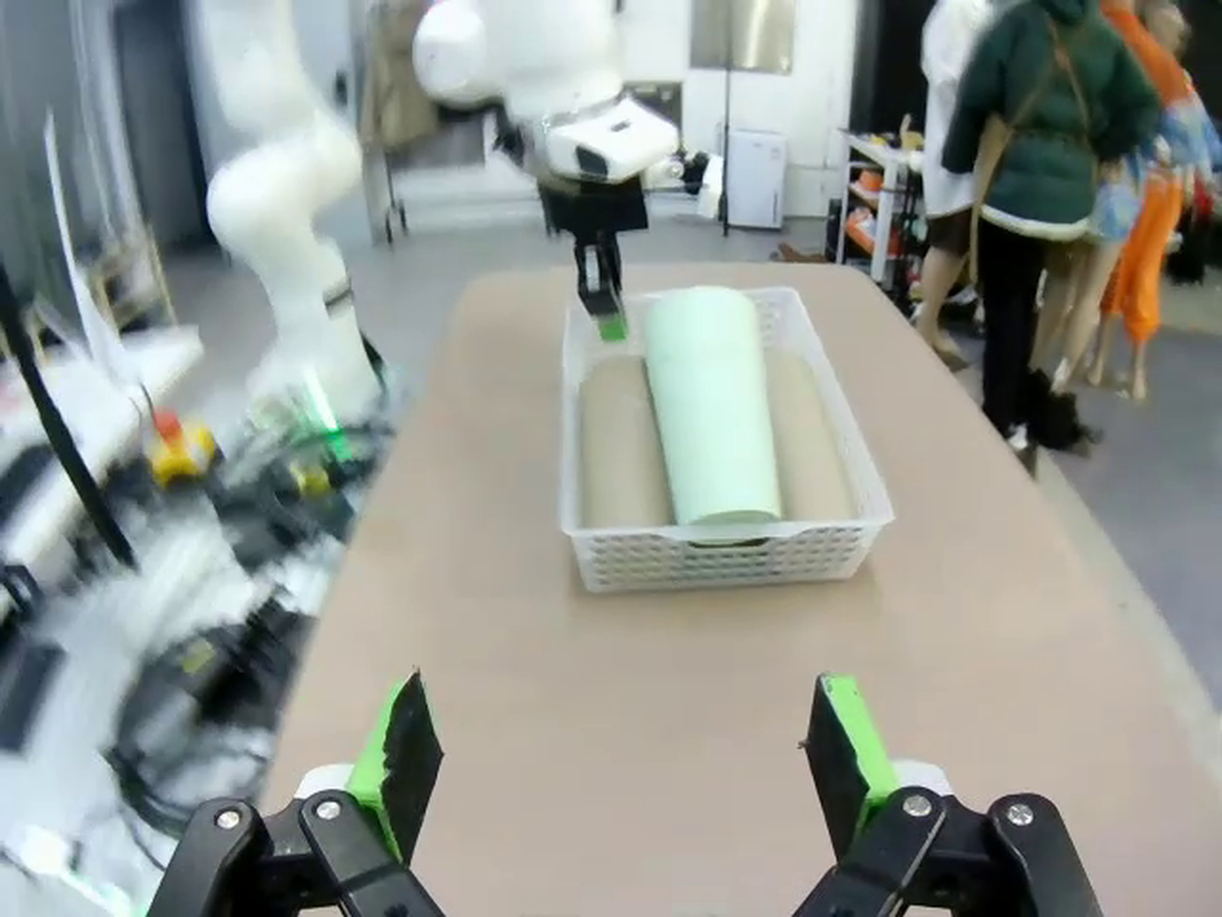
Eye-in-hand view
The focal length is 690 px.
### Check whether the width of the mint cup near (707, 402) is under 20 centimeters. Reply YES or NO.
YES

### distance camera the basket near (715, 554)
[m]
Looks like 0.439 meters.

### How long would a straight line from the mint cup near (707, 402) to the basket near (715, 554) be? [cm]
Around 9.7 centimeters, point to point.

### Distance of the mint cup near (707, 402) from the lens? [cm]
The camera is 42.4 centimeters from the mint cup near (707, 402).

